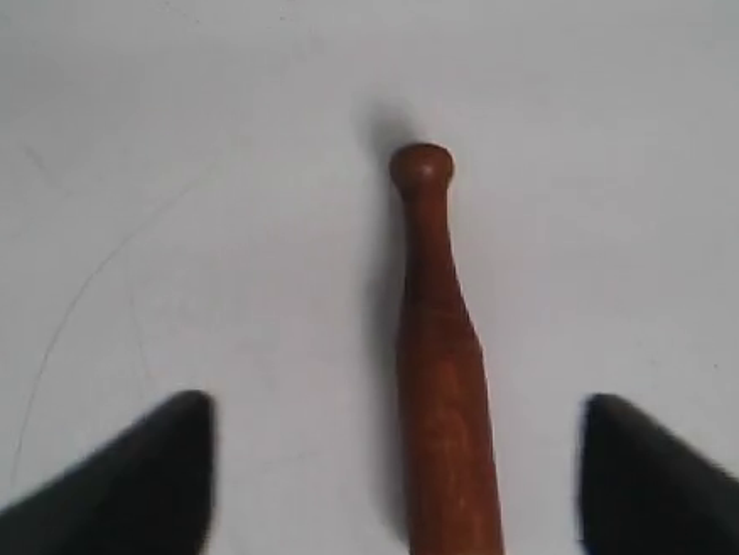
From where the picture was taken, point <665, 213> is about 0.344 metres away.
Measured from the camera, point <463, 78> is 0.346 metres away.
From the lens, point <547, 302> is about 0.324 metres away.
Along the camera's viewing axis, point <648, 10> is 0.371 metres out.
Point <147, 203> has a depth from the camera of 0.309 metres.
